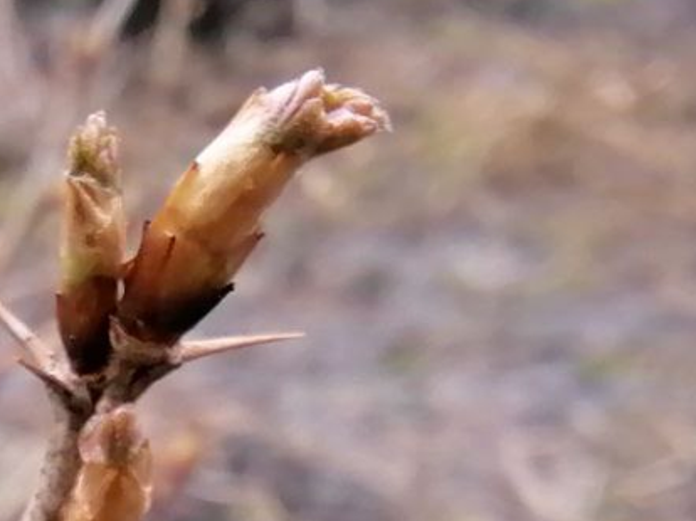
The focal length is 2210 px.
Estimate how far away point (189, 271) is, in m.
0.068
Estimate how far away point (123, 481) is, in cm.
7.2
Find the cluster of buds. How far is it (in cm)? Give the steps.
Location: (189, 215)
Edges: (56, 325), (347, 86)
Span in pixels = √((347 - 56)² + (325 - 86)²) = 377 px
True span ≈ 1.2 cm
Distance = focal length × true span / span in pixels = 2210 × 1.2 / 377 = 7.0 cm
